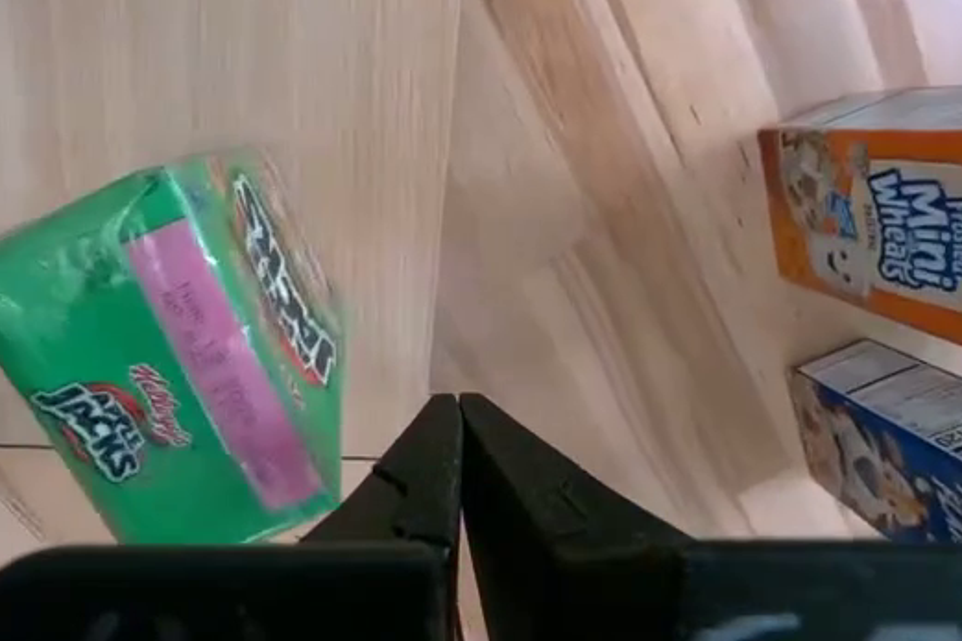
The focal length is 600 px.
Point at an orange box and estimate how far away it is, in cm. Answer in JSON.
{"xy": [877, 159], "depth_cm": 20.2}
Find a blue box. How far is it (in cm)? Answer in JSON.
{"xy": [889, 414], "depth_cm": 24.3}
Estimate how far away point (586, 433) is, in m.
0.302
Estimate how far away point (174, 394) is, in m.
0.102
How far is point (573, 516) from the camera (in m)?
0.063
